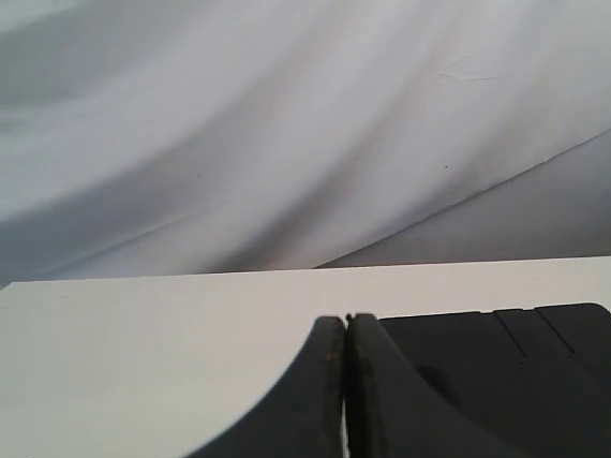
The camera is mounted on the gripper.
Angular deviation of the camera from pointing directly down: 70 degrees
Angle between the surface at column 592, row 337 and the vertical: 86 degrees
